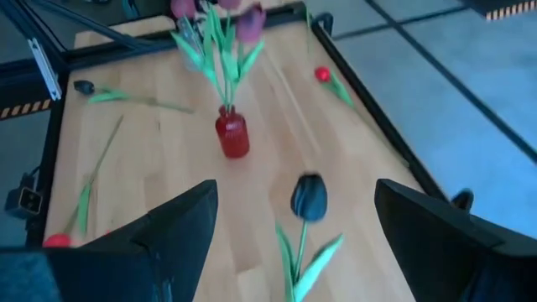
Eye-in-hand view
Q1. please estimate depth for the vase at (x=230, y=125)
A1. Around 0.499m.

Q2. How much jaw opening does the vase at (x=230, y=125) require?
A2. Around 0.056m.

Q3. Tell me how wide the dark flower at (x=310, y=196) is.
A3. Around 0.032m.

